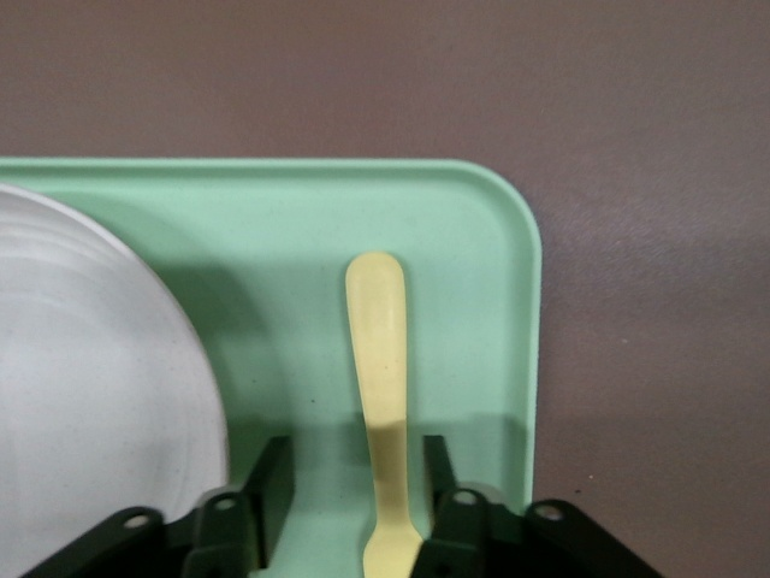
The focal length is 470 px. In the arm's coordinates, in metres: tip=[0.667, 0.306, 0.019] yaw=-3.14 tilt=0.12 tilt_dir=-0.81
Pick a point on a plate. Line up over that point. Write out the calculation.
Plate: at (113, 416)
Where the gripper would land: (363, 442)
Offset right in the image ≈ -0.101 m
Offset up in the image ≈ 0.010 m
Image right, in the arm's axes = (cos(yaw), sin(yaw)) = (cos(-3.14), sin(-3.14)) = (-1.000, -0.002)
Image up, in the arm's axes = (-sin(yaw), cos(yaw)) = (0.002, -1.000)
Move = offset right · image right + offset up · image up = -0.101 · (-1.000, -0.002) + 0.010 · (0.002, -1.000) = (0.101, -0.010) m
Target = tip + move = (0.667, 0.306) + (0.101, -0.010) = (0.768, 0.296) m
Distance to move = √(0.101² + (-0.010)²) = 0.101 m
Lined up to begin with (within 0.02 m)? 0.101 ≥ 0.02, so no
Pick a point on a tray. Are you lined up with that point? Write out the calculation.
Tray: at (253, 241)
Where the gripper would land: (363, 442)
Offset right in the image ≈ -0.042 m
Offset up in the image ≈ 0.079 m
Image right, in the arm's axes = (cos(yaw), sin(yaw)) = (cos(-3.14), sin(-3.14)) = (-1.000, -0.002)
Image up, in the arm's axes = (-sin(yaw), cos(yaw)) = (0.002, -1.000)
Move = offset right · image right + offset up · image up = -0.042 · (-1.000, -0.002) + 0.079 · (0.002, -1.000) = (0.042, -0.079) m
Target = tip + move = (0.667, 0.306) + (0.042, -0.079) = (0.709, 0.227) m
Distance to move = √(0.042² + (-0.079)²) = 0.089 m
Lined up (within 0.02 m)? 0.089 ≥ 0.02, so no
